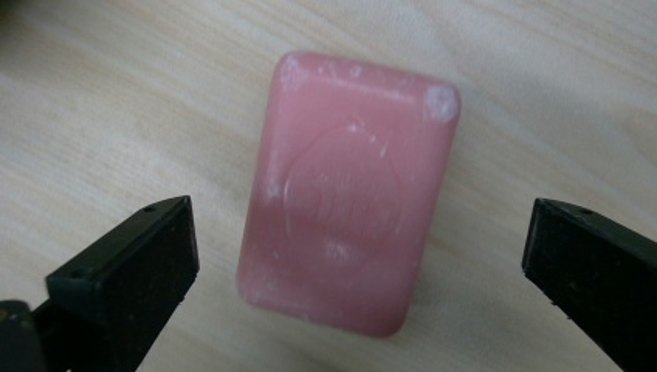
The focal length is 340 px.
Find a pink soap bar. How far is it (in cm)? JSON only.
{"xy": [347, 189], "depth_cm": 9.2}
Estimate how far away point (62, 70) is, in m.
0.124
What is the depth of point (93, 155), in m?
0.128
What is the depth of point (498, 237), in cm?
12.0
